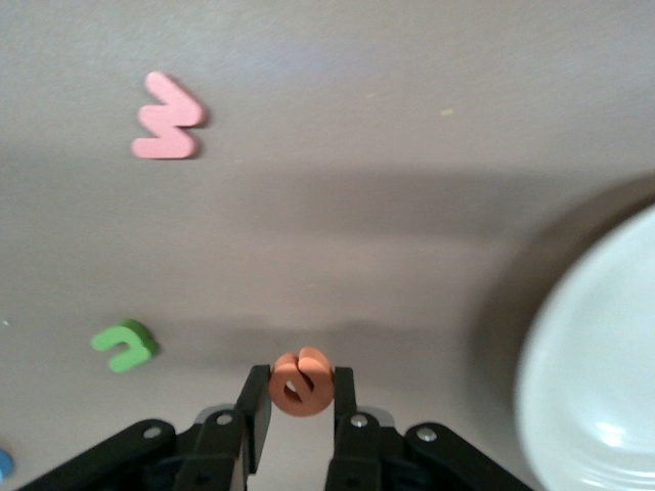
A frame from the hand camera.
[request] If you stretched a string from point x=328, y=153 straight to point x=614, y=222, how long would it be?
[reply] 137 millimetres
[request] Can you tell how far point x=293, y=181 is from the camera?
[reply] 179 millimetres
[request] Work out how far point x=614, y=222 is from the camera's viewpoint.
[reply] 182 millimetres
[request] Estimate the distance between the camera and point x=328, y=153.
[reply] 175 millimetres
